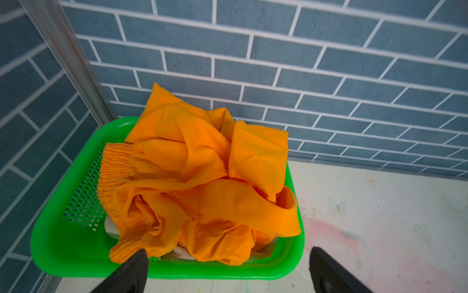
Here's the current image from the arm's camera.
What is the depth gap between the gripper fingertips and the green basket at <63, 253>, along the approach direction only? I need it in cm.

Around 8.4 centimeters forward.

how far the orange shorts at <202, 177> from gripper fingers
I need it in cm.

16.1 centimeters away.

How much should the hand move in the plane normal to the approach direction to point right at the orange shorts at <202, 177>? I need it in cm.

The sideways and vertical offset from the gripper's axis to the orange shorts at <202, 177> is 3.6 centimeters to the left and 4.8 centimeters down.

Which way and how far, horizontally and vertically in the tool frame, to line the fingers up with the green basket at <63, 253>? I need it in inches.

Aligning the claw with the green basket at <63, 253> in the tool frame takes 8.6 inches to the left and 4.5 inches down.

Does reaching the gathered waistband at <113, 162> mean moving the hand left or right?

Left.

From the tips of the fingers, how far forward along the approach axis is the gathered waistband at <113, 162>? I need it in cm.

16.5 centimeters along the approach axis.

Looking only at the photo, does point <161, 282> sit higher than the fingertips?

No.

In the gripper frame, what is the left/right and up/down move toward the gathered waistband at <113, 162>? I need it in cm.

You'd move 17.4 centimeters to the left and 3.1 centimeters down.

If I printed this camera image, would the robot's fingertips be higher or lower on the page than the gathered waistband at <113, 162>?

The robot's fingertips are lower in the camera image.

